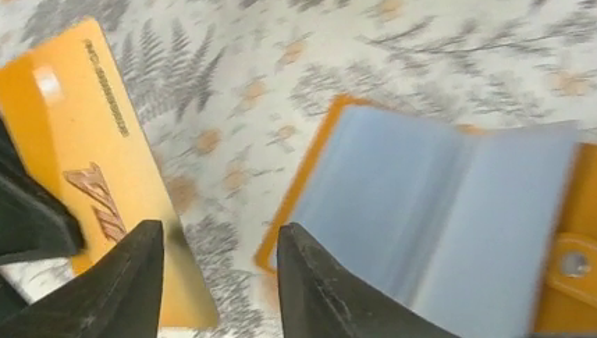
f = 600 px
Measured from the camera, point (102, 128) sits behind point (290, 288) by 3.2 centimeters.
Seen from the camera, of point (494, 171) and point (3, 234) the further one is point (494, 171).
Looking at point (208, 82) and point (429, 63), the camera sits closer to point (429, 63).
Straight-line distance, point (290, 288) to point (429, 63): 22.6 centimeters.
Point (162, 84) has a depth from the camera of 42.4 centimeters.
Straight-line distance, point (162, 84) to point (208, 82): 4.5 centimeters.
